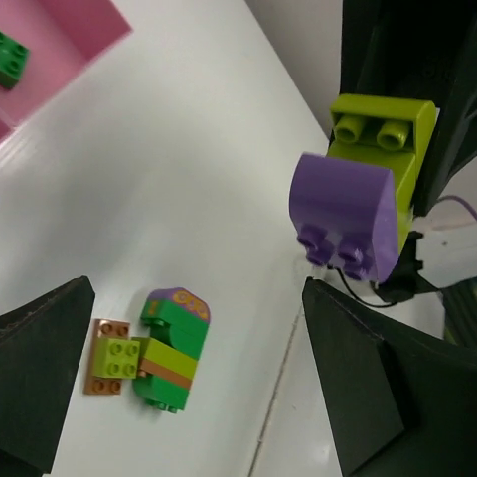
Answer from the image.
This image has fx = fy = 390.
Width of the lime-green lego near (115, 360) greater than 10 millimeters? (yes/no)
yes

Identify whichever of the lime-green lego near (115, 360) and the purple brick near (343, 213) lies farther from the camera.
the lime-green lego

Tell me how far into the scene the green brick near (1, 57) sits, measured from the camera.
29.9 centimeters

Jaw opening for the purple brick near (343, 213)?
3.8 centimeters

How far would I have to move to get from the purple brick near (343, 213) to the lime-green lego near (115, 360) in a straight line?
25.7 centimeters

